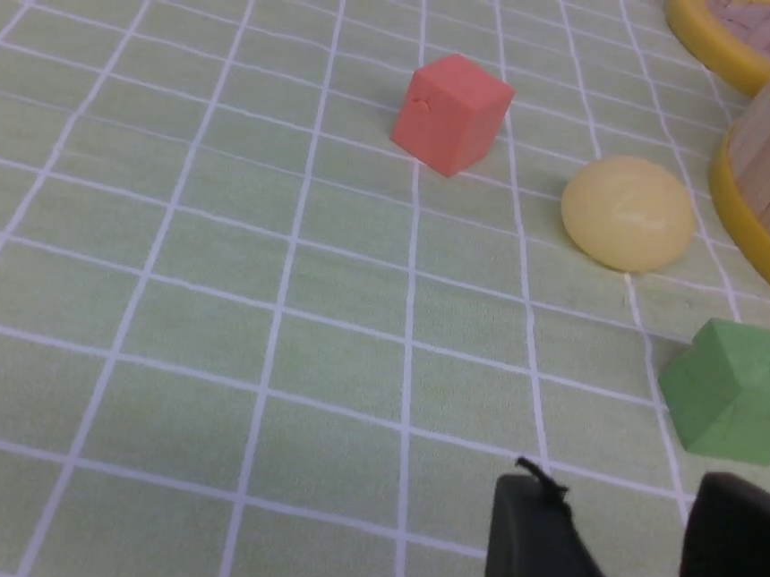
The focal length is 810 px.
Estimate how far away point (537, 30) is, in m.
0.516
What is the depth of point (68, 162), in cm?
30.9
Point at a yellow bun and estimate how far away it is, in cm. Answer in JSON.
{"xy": [628, 208], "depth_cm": 33.0}
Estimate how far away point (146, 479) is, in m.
0.224
